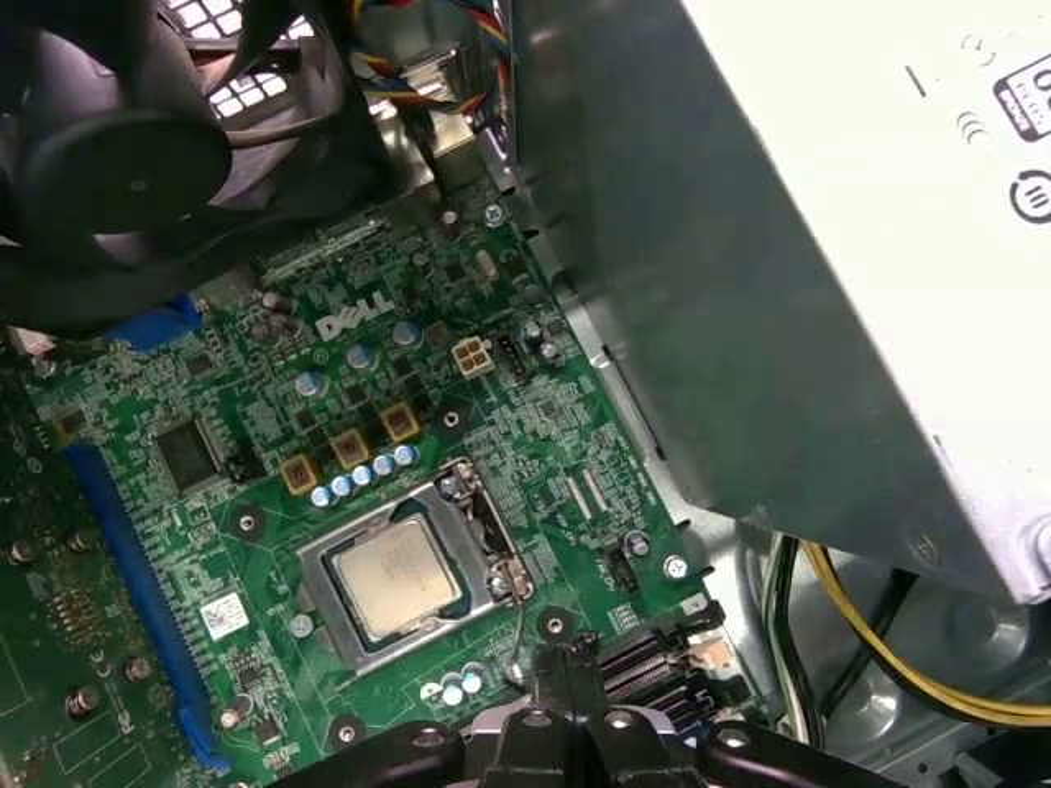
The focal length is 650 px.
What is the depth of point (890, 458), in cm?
8.5
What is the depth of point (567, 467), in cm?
21.6
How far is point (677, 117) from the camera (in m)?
0.095
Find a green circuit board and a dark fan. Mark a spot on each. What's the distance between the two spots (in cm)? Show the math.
Green circuit board: pixel (199, 422), depth ≈ 21.5 cm
Dark fan: pixel (125, 181), depth ≈ 12.1 cm
Gap across the image ≈ 5.8 cm
Depth gap = 21.5 − 12.1 = 9.4 cm
Straight-line distance = √(gap across the image² + depth gap²) = √(5.8² + 9.4²) = 11.0 cm
